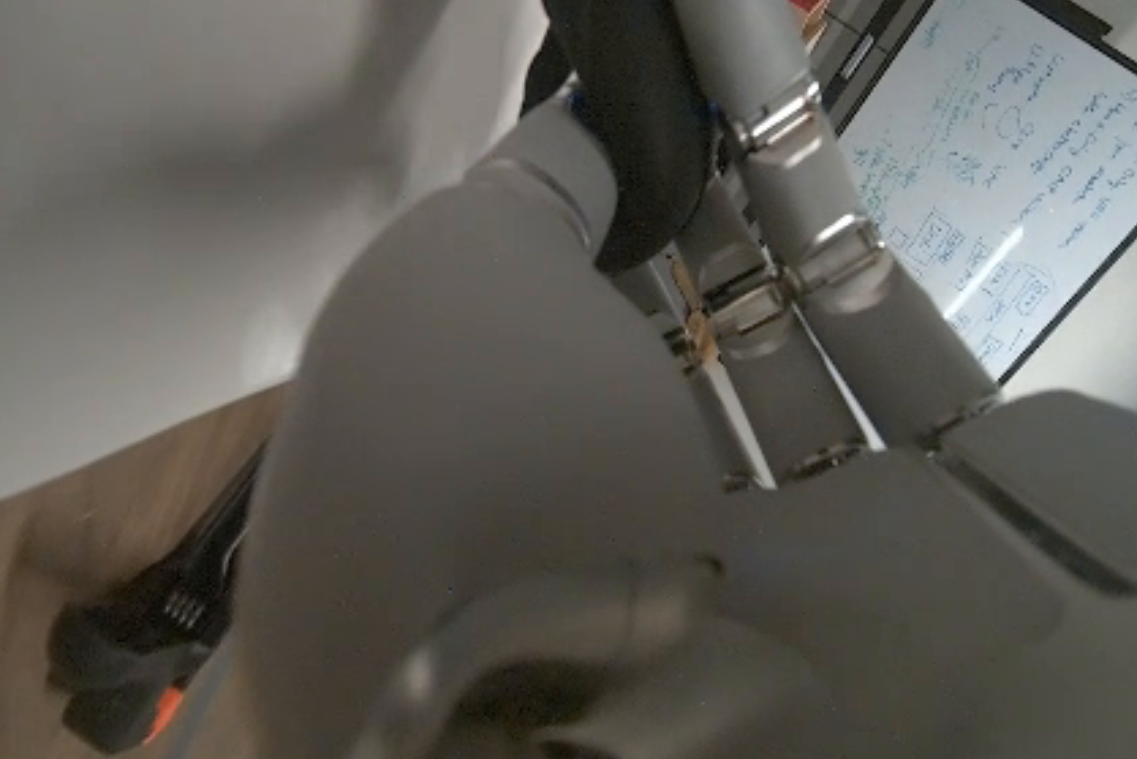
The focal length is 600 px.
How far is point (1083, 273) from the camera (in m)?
1.649
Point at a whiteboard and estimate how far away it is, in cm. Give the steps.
Location: (1024, 148)
Opposite edges: (896, 57), (1114, 254)
Span in pixels = sqrt((1114 - 896)**2 + (254 - 57)**2) = 294 px
Actual span ~ 75.8 cm
Depth = focal length * actual span / span in pixels = 600 * 75.8 / 294 = 154.7 cm
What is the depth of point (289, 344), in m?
0.148
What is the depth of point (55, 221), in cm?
8.3
